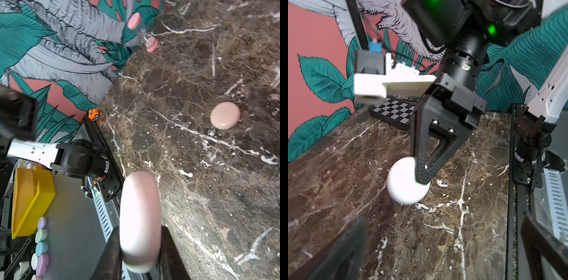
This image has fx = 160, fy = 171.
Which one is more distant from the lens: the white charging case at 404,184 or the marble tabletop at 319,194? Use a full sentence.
Between the white charging case at 404,184 and the marble tabletop at 319,194, the greater distance from the camera belongs to the marble tabletop.
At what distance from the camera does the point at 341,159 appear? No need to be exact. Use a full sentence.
From the lens, the point at 341,159 is about 22 inches away.
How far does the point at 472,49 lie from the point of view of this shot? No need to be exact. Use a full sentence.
Relative to the camera, the point at 472,49 sits at a depth of 8 inches.
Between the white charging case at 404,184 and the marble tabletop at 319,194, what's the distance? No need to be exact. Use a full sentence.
The marble tabletop at 319,194 lies at a distance from the white charging case at 404,184 of about 17 inches.
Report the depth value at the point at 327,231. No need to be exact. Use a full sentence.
Relative to the camera, the point at 327,231 sits at a depth of 16 inches.
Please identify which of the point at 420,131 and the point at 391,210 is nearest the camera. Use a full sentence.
Measured from the camera, the closer of the point at 420,131 and the point at 391,210 is the point at 420,131.
